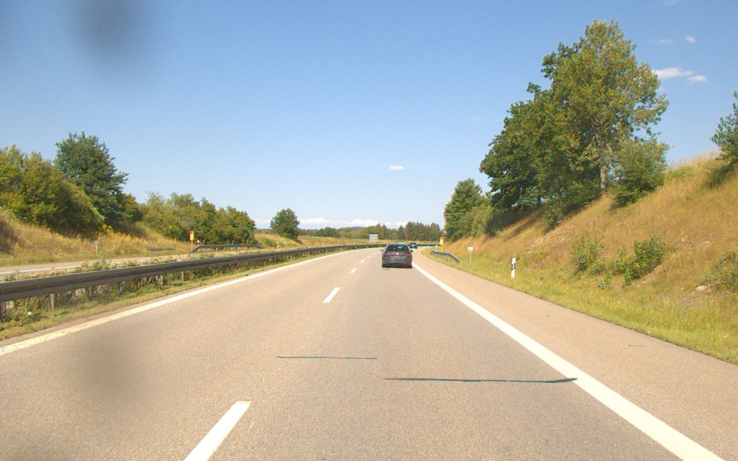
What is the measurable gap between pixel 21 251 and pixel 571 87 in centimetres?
3618

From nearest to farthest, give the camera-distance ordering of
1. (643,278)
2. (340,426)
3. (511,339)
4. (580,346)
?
(340,426)
(580,346)
(511,339)
(643,278)

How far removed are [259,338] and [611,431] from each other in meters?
6.50

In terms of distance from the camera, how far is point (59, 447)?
5614mm

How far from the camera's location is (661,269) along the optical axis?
25.9 meters

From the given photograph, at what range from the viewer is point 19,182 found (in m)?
58.7

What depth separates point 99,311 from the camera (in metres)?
15.3

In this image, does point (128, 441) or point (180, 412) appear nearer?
point (128, 441)

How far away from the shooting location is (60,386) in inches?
310

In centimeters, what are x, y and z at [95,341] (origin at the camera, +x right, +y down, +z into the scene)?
(-384, 149, 1110)

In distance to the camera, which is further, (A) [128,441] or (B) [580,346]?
(B) [580,346]

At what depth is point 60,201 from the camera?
2391 inches

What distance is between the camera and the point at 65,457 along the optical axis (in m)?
5.36

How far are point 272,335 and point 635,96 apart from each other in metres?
43.1

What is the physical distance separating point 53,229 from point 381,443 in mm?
59639

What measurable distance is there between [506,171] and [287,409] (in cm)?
7084

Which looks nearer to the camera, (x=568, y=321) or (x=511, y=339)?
(x=511, y=339)

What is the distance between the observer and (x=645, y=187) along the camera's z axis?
42.2 meters

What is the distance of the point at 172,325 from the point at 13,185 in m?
50.5

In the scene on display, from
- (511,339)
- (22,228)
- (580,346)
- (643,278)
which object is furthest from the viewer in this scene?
(22,228)

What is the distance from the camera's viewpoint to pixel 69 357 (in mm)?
9692

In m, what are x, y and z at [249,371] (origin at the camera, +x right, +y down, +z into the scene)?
(-1.35, 1.53, 8.90)

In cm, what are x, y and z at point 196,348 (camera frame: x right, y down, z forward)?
(-234, 153, 1069)
